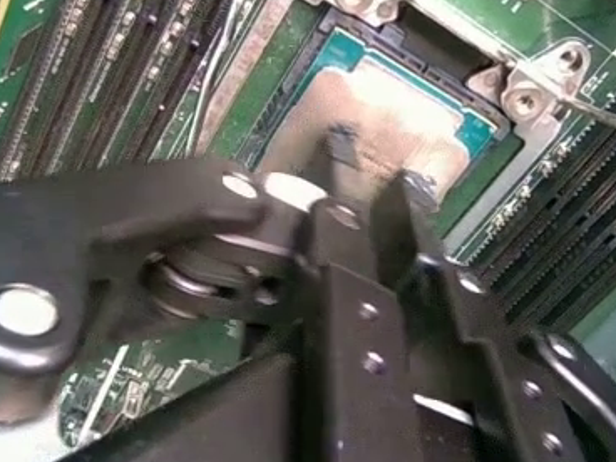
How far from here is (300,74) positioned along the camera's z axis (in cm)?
15.2

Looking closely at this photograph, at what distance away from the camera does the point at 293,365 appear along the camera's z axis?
83mm

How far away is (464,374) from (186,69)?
0.309 ft

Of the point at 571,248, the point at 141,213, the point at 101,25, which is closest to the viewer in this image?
the point at 141,213

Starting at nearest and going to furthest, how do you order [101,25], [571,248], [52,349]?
1. [52,349]
2. [101,25]
3. [571,248]

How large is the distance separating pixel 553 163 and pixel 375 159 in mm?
47

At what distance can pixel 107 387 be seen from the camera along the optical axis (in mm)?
209

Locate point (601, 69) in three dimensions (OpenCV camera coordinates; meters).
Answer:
(0.068, -0.037, 0.153)

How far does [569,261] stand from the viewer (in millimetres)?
179

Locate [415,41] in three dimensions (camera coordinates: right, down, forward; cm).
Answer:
(2.4, -4.3, 14.9)

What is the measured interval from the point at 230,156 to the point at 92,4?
0.152 feet

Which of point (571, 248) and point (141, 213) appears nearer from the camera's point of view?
point (141, 213)

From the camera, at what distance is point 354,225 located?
4.54 inches

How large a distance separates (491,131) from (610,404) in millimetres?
71

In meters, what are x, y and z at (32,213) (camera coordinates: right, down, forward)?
(-0.032, -0.002, 0.079)

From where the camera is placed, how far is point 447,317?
4.35 inches

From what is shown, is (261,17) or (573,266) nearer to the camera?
(261,17)

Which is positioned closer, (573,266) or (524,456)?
(524,456)

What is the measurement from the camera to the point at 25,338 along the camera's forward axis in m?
0.063

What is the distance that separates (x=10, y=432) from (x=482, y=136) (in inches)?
4.83

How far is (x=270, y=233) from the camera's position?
4.23 inches

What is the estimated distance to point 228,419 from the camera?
7.0 centimetres

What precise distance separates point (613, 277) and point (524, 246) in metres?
0.028
